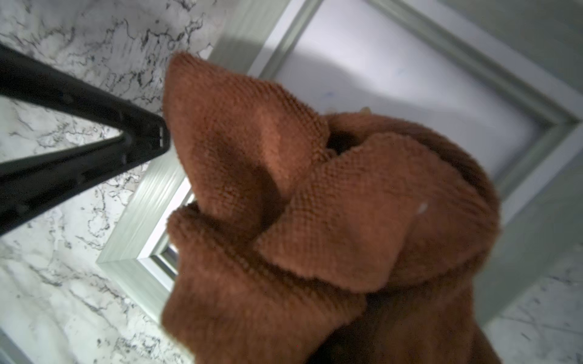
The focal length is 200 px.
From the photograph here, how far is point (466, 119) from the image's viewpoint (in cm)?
8.4

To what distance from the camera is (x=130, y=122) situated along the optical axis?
0.084 meters

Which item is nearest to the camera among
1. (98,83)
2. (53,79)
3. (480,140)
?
(53,79)

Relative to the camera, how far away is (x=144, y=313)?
4.96 inches

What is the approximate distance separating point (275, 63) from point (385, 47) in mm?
48

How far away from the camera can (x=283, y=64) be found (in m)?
0.098

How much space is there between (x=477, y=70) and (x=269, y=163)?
0.291 ft

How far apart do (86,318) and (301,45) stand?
0.697ft

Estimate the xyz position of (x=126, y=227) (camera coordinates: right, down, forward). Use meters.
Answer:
(-0.089, 0.027, 0.116)

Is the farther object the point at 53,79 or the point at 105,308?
the point at 105,308

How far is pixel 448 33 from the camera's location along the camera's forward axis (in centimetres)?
8.1

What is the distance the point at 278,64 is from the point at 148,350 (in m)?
0.181

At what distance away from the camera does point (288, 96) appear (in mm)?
70

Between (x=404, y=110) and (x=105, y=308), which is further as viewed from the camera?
(x=105, y=308)

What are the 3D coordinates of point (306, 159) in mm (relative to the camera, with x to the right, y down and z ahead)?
(8, -6, 69)

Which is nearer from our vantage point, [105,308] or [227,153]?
[227,153]

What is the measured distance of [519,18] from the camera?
7.6cm

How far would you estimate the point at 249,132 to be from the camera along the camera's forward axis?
7.2 centimetres

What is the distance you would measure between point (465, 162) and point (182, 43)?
0.139 metres

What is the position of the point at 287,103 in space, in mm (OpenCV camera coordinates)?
(1, -23, 69)

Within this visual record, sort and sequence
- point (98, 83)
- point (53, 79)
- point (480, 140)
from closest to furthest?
point (53, 79) < point (480, 140) < point (98, 83)

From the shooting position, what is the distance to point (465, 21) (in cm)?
7.9
